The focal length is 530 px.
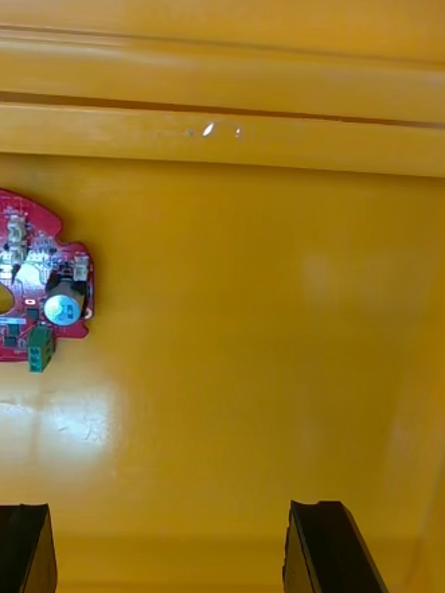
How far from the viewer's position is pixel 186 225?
235mm

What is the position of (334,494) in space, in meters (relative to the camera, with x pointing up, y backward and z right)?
(-0.112, -0.313, 0.063)

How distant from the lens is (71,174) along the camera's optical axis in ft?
0.718

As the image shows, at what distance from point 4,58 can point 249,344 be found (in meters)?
0.170

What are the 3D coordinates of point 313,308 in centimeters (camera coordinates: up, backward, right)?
(-0.6, -26.1, 4.4)

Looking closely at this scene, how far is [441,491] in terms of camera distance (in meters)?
0.315

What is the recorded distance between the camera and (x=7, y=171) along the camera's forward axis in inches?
8.44

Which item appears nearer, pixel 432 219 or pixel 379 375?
pixel 432 219

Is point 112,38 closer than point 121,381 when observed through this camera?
Yes

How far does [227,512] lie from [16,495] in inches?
4.73

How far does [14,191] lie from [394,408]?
8.65 inches

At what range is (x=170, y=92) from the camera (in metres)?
0.153

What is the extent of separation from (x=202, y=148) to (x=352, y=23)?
9.9 cm

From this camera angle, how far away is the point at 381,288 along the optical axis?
26.0cm

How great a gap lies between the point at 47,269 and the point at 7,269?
0.059 ft

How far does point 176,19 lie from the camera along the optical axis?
201 mm

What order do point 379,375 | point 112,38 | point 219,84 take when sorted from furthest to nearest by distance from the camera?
point 379,375, point 112,38, point 219,84

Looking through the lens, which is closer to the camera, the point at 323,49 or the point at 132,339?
the point at 323,49

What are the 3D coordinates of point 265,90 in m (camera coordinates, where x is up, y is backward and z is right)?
(0.061, -0.156, 0.013)

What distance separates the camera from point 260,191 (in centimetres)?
23.3

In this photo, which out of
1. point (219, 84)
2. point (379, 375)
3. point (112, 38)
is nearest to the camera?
point (219, 84)

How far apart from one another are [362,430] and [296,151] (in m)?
0.183

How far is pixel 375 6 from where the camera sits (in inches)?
8.22
